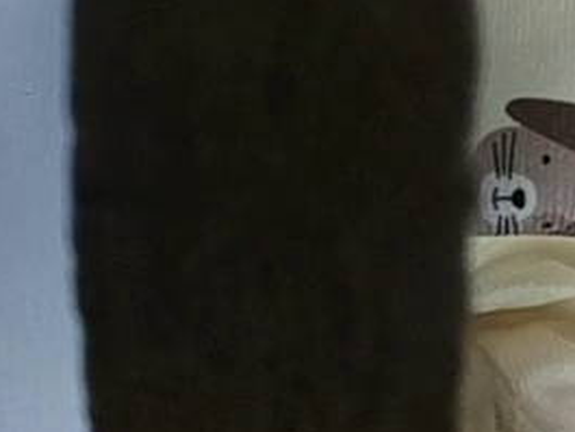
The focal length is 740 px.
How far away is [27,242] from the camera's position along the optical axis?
11.19 inches

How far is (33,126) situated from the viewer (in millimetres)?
288

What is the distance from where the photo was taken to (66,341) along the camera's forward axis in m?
0.282

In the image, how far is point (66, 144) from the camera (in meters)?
0.287

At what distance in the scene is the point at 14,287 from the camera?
28.3 centimetres

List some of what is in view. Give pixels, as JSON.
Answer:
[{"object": "headboard", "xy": [272, 116]}]

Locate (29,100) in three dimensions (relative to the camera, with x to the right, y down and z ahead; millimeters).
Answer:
(-106, -45, 288)

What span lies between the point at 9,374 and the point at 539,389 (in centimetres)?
20.4

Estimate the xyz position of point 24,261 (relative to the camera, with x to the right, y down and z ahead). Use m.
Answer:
(-0.104, 0.020, 0.284)

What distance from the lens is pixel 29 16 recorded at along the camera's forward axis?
0.291m

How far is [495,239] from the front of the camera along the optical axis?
170 mm

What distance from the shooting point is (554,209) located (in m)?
0.169
